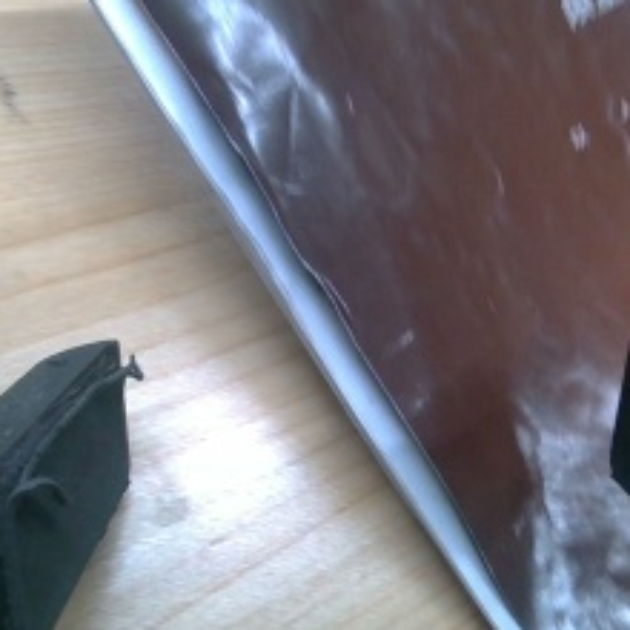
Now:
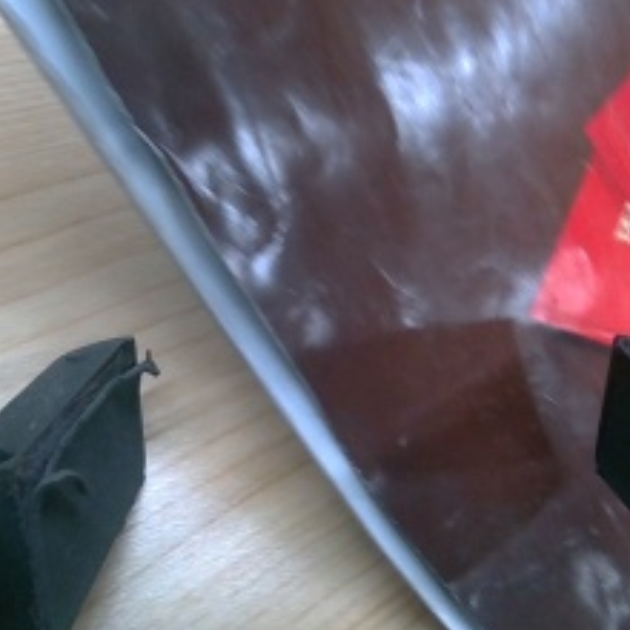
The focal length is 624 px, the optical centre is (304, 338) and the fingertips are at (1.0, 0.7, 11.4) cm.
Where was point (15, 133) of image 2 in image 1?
[166, 149]
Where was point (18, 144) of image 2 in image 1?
[169, 159]
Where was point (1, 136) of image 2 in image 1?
[155, 151]
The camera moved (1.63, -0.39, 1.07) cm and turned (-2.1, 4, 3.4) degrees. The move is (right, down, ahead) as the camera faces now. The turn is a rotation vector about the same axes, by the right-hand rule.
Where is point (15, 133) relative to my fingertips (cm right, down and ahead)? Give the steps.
Same point in image 1: (166, 149)
Lens distortion: small
Without the rotation = (166, 149) rotated by (2.1, -4, -3.4) degrees = (105, 130)
Parallax in x = 105 - 15 = 90 px
Pixels from centre = 105 - 304 = -199 px
Depth = (focal length * move right - pixels from centre * move ahead) / parallax = (624 * 1.63 - (-199) * 1.07) / 90 = (1017.12 - (-212.93)) / 90 = 1230.05 / 90 = 13.7 cm
Right of the camera = (x - centre x) * depth / focal length = (15 - 304) * 13.7 / 624 = -6.3 cm
Down from the camera = (y - centre y) * depth / focal length = (133 - 338) * 13.7 / 624 = -4.5 cm
From the fingertips = (right, down, depth) - fingertips = (-6.3, -4.5, 13.7) - (1.0, 0.7, 11.4) = (-7.3, -5.2, 2.3) cm
Between the fingers? no
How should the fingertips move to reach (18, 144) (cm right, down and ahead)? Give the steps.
Same point in image 1: (169, 159)
Lens distortion: small
Without the rotation = (169, 159) rotated by (2.1, -4, -3.4) degrees = (109, 140)
Parallax in x = 109 - 18 = 91 px
Pixels from centre = 109 - 304 = -195 px
Depth = (focal length * move right - pixels from centre * move ahead) / parallax = (624 * 1.63 - (-195) * 1.07) / 91 = (1017.12 - (-208.65)) / 91 = 1225.77 / 91 = 13.5 cm
Right of the camera = (x - centre x) * depth / focal length = (18 - 304) * 13.5 / 624 = -6.2 cm
Down from the camera = (y - centre y) * depth / focal length = (144 - 338) * 13.5 / 624 = -4.2 cm
From the fingertips = (right, down, depth) - fingertips = (-6.2, -4.2, 13.5) - (1.0, 0.7, 11.4) = (-7.2, -4.9, 2.1) cm
Between the fingers? no
